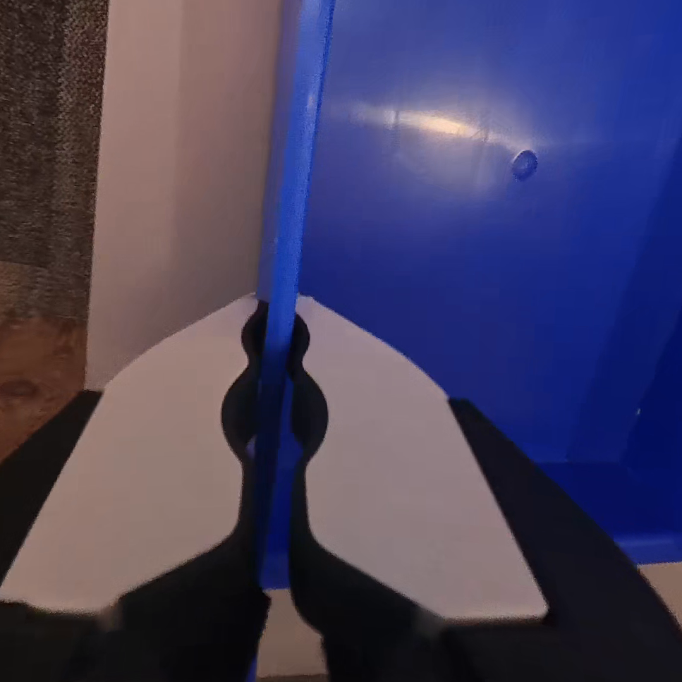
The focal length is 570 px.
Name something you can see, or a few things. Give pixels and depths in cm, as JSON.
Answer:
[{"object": "blue plastic bin", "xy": [553, 37], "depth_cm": 19.8}]

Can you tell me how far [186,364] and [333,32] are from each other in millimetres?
130

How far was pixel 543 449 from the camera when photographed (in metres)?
0.262

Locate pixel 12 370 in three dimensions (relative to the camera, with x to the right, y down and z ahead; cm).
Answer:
(-44.2, 4.0, 71.2)

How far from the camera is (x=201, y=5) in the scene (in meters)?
0.168

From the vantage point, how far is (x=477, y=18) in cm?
18.9

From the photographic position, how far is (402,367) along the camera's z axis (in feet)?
0.343

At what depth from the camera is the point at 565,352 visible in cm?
24.7

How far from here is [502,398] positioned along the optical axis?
0.246 m

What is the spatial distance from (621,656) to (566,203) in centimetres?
18.6

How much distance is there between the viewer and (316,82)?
9.8cm

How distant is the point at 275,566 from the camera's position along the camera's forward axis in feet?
0.609

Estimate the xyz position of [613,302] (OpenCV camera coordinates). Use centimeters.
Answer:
(10.7, -1.5, 24.3)
